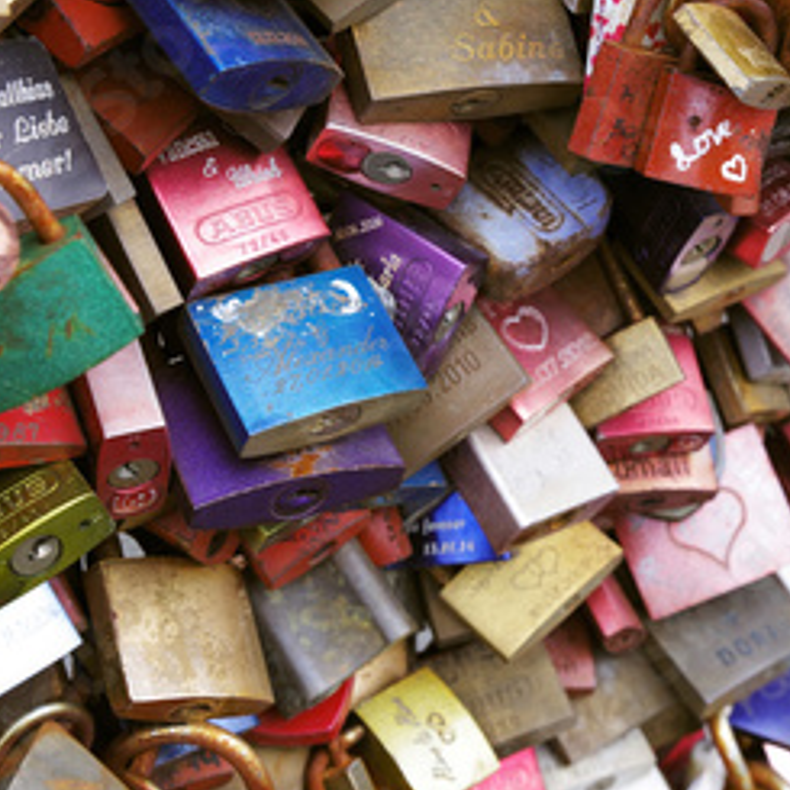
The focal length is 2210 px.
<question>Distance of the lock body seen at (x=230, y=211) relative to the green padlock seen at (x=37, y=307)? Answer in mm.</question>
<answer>98 mm</answer>
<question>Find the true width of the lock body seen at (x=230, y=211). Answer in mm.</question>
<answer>39 mm</answer>
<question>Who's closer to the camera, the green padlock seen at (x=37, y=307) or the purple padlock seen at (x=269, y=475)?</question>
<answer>the green padlock</answer>
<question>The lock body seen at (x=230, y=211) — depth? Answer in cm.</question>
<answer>52.8 cm</answer>
